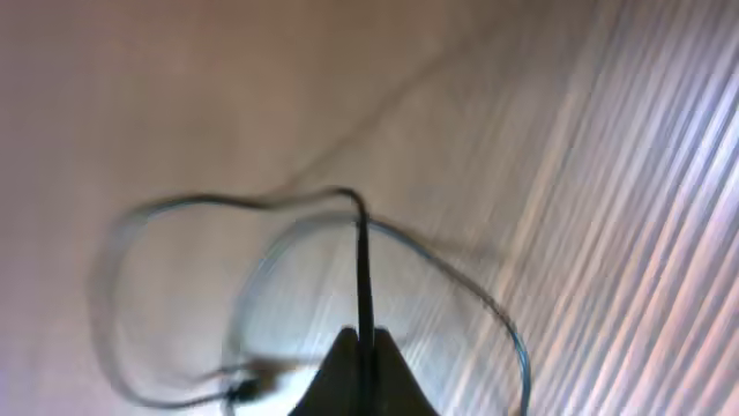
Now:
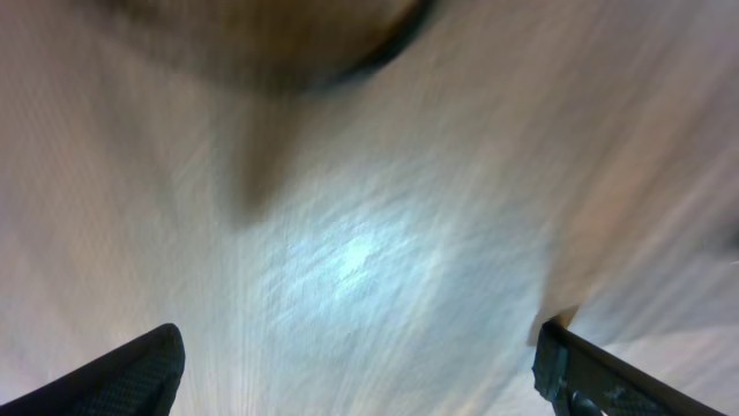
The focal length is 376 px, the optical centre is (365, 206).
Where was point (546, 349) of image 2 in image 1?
on the gripper
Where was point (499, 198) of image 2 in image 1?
[457, 311]
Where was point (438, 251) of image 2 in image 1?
[430, 337]
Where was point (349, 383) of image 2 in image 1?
out of view
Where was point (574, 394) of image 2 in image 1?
on the gripper
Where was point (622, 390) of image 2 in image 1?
on the gripper
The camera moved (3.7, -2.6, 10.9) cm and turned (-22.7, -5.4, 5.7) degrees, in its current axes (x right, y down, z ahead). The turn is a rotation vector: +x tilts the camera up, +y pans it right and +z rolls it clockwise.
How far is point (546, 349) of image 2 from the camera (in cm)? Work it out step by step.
In image 1: it moves with the camera, so can't triangulate
Depth ≈ 9.3 cm
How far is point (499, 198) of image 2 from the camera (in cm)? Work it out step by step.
In image 1: (457, 311)
Lens distortion: small
Corrected for the turn = (457, 311) rotated by (22.7, 5.4, -5.7) degrees = (496, 149)
Disparity in y = 149 - 198 = -49 px
Pixels from centre = 149 - 206 = -57 px
Depth = (focal length * move down - pixels from centre * move ahead) / disparity = (376 * (-2.6) - (-57) * 10.9) / (-49) = (-977.6 - (-621.3)) / (-49) = -356.3 / (-49) = 7.3 cm
